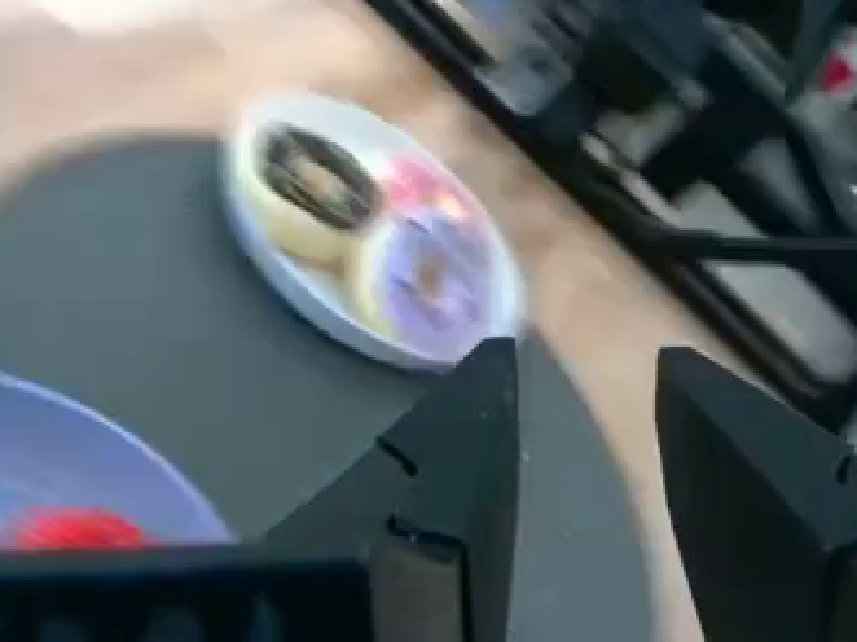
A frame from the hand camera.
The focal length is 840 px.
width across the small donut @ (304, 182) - 6.6 centimetres.
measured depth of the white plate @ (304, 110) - 47.9 centimetres.
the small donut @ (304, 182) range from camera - 43.3 centimetres.
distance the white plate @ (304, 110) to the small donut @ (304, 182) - 6.5 centimetres.
